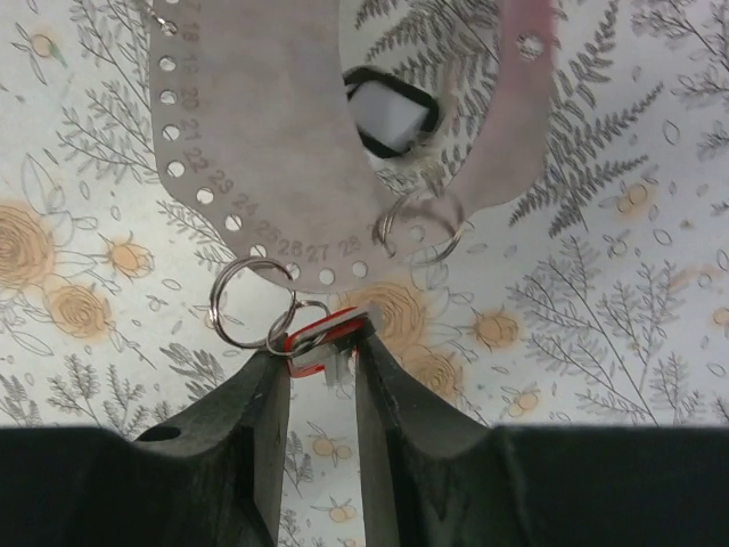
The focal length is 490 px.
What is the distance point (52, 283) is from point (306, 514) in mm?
181

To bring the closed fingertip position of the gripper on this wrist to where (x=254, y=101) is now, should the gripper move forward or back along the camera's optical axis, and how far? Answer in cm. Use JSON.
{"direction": "back", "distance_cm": 1.9}

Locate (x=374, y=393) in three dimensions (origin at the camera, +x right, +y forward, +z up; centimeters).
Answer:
(0.2, 9.5, -2.3)

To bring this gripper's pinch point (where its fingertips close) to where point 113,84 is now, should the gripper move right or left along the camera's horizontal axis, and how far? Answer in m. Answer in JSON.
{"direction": "left", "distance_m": 0.088}

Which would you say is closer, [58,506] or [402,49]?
[58,506]

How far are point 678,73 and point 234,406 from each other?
215 mm

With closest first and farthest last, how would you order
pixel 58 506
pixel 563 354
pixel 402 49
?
pixel 58 506 < pixel 402 49 < pixel 563 354

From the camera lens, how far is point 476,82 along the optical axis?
7.88 inches

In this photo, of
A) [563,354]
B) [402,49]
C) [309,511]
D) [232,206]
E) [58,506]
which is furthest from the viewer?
[309,511]

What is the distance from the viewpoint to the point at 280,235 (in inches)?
5.09

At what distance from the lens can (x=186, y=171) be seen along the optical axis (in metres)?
0.123

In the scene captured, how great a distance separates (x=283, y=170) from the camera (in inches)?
5.08

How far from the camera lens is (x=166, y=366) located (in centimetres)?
23.4

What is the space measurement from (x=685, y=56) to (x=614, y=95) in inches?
1.12

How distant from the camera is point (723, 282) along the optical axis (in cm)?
23.8

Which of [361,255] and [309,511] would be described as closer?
[361,255]

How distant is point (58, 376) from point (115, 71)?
0.489 ft

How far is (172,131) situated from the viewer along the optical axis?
0.122 metres

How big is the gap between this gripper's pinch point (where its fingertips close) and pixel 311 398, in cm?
10.7

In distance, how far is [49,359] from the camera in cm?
22.9

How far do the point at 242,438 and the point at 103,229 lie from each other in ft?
0.575

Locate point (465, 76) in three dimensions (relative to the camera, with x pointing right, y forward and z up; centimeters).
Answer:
(3.9, 19.9, 7.8)

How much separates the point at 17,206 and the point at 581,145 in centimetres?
24.3

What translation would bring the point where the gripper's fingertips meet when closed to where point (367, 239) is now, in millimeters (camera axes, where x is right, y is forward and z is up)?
(14, -15, 29)

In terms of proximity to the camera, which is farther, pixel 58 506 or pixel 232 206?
pixel 232 206

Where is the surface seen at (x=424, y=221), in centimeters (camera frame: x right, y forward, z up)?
(1.6, 14.0, 1.4)

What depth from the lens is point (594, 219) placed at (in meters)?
0.223
